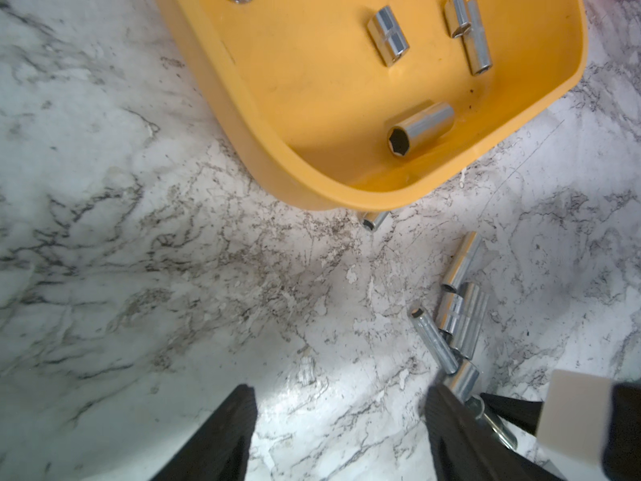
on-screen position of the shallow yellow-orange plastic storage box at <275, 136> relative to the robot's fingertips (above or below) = above
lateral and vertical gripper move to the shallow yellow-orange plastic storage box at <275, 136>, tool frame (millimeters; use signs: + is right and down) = (-17, -79)
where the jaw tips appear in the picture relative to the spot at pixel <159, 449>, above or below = above
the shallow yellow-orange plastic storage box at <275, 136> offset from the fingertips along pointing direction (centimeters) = 2
